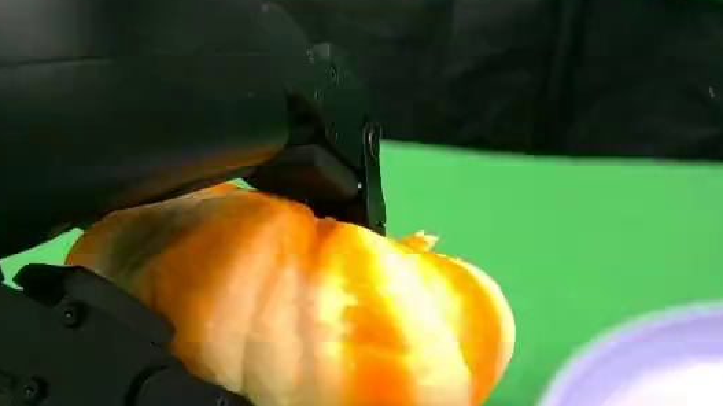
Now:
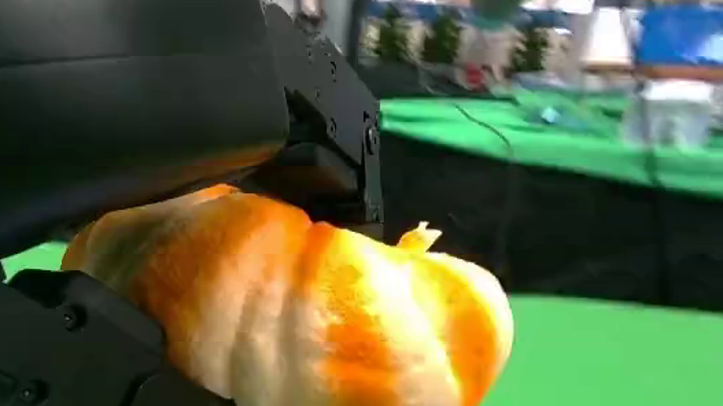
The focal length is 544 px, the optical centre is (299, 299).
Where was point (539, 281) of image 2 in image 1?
out of view
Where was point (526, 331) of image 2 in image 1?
out of view
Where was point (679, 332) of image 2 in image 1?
out of view
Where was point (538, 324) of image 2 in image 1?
out of view
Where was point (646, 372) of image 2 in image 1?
out of view
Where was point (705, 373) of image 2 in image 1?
out of view
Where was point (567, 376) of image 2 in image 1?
out of view
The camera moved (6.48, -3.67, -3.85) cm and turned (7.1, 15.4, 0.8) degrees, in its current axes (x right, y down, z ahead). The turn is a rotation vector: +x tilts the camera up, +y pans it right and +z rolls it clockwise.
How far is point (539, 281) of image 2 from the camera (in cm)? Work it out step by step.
In image 1: out of view, so can't triangulate
Depth by eye ≈ 77.0 cm
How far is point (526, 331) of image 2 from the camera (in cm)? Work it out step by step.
In image 1: out of view, so can't triangulate
Depth by eye ≈ 38.9 cm
